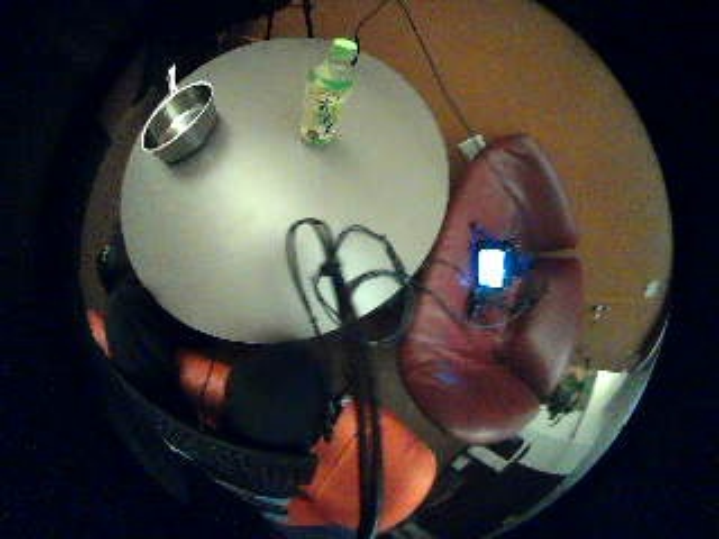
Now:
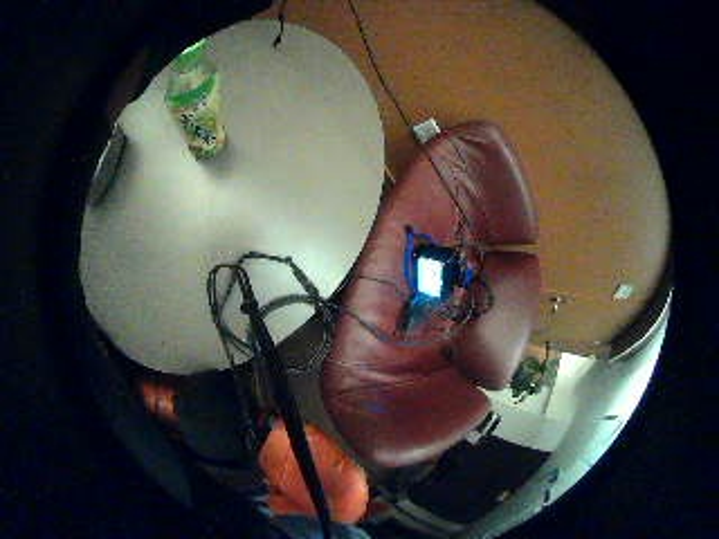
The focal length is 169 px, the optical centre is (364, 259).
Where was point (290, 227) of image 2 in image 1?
[386, 212]
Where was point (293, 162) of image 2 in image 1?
[386, 162]
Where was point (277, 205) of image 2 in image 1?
[376, 193]
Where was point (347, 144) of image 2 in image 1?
[422, 154]
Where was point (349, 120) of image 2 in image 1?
[421, 135]
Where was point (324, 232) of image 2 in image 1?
[410, 219]
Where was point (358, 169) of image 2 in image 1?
[431, 173]
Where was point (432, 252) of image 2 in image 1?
[492, 245]
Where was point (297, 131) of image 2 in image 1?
[387, 139]
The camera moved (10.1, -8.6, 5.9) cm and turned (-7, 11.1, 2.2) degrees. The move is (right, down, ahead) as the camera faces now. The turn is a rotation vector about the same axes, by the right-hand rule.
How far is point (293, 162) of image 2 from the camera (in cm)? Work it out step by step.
Match in image 1: (386, 162)
Lens distortion: too large to triangulate
Depth by eye ~ 25.7 cm
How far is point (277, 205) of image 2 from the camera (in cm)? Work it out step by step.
Match in image 1: (376, 193)
Lens distortion: too large to triangulate
Depth by eye ~ 25.5 cm
